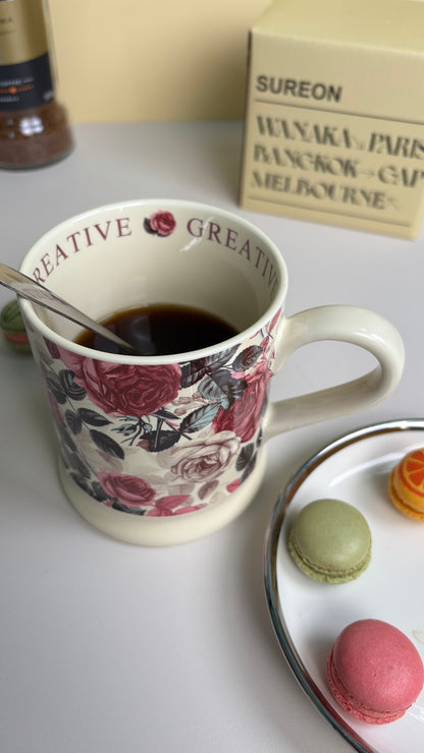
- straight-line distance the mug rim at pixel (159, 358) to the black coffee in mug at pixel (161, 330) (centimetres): 9
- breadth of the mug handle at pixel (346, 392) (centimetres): 4
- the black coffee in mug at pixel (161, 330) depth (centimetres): 39
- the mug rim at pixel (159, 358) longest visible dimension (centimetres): 8
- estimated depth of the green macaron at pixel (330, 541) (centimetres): 34
